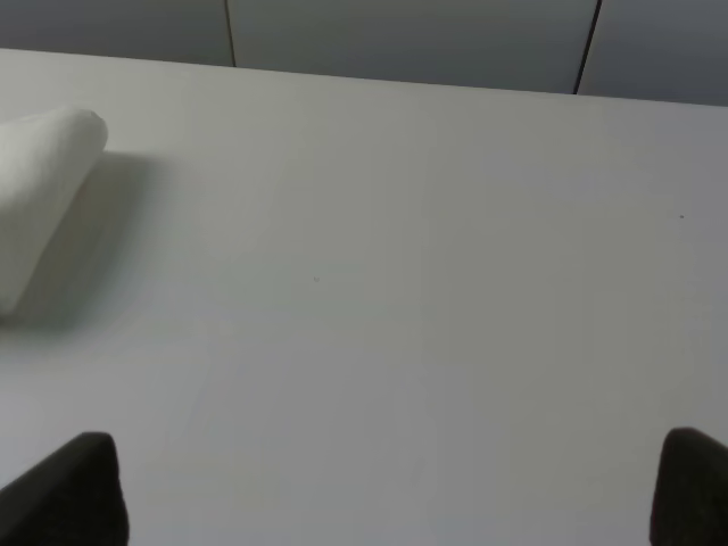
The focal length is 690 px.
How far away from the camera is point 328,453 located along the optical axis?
399mm

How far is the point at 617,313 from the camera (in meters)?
0.47

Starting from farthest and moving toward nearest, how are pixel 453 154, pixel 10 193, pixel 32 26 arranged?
pixel 32 26 → pixel 453 154 → pixel 10 193

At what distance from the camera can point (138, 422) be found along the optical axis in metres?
0.41

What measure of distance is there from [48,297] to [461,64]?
480 mm

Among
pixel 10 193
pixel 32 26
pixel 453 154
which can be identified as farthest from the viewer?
pixel 32 26

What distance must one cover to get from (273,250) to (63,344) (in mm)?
151

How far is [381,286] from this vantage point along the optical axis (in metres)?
0.48

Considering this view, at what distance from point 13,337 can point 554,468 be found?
342 millimetres

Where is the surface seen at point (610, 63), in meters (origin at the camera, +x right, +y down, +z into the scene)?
(0.252, -0.219, 0.723)

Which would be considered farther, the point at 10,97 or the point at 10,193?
the point at 10,97

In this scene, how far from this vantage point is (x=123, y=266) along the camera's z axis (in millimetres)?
487

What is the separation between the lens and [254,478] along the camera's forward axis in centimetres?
38.5

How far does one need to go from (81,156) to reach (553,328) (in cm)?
35.9

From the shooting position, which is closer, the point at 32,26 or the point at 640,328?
the point at 640,328

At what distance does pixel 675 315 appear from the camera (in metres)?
0.47

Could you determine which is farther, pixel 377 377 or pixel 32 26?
pixel 32 26

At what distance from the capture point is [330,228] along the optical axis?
518 millimetres

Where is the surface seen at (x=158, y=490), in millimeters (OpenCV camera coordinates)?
(-113, 117, 380)

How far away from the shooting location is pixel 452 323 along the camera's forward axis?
46.2 centimetres

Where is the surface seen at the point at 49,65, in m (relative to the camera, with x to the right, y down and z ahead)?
(-0.293, -0.194, 0.648)

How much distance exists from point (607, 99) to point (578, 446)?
36.0cm

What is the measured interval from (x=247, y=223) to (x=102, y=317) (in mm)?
123
